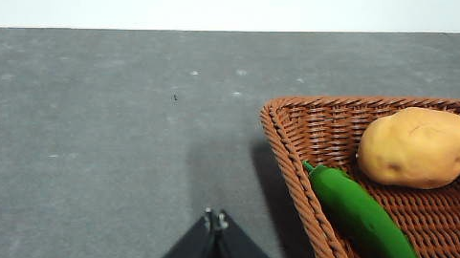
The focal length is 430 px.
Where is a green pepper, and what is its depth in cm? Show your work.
Pixel: (371, 232)
Endpoints: (351, 244), (390, 218)
Size in the image = √((390 - 351)² + (244 - 218)²) = 47 px
Actual size ≈ 3.2 cm
Distance = focal length · actual size / size in the image = 430 · 3.2 / 47 = 29.3 cm
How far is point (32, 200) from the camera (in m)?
0.341
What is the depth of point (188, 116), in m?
0.480
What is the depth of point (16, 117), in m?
0.457
